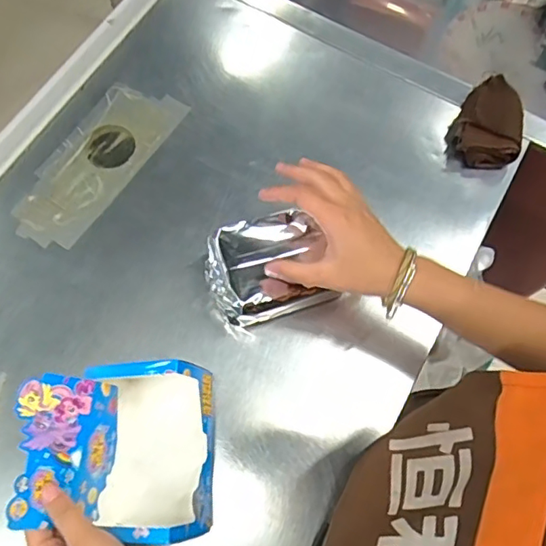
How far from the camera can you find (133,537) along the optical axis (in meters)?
0.389

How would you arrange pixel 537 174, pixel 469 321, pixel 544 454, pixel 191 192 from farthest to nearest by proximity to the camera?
pixel 537 174, pixel 191 192, pixel 469 321, pixel 544 454

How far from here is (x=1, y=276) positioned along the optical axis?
55.4 centimetres

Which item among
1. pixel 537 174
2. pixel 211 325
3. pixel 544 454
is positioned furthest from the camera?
pixel 537 174

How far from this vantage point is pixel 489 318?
0.422 m

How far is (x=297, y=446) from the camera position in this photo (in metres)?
0.523

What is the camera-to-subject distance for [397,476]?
1.151 ft

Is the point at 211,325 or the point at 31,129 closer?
the point at 211,325

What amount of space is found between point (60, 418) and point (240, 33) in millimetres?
528

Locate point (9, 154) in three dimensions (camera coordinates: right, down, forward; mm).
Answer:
(-304, -137, 606)

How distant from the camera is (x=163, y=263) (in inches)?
22.32

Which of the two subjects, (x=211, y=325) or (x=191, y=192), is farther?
(x=191, y=192)

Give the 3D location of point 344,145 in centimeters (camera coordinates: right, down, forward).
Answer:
(8.6, -15.3, 63.3)

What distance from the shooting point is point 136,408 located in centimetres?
51.7

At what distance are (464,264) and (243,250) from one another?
1.032ft

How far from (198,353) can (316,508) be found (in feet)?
0.614

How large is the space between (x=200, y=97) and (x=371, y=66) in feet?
0.729

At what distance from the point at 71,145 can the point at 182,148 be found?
130 millimetres

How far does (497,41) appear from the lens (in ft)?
2.616

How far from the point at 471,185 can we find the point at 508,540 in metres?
0.449

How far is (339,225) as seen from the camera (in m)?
0.446

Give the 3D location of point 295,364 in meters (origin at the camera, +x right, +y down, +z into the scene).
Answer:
(0.024, 0.096, 0.548)

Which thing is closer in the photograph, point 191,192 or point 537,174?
point 191,192
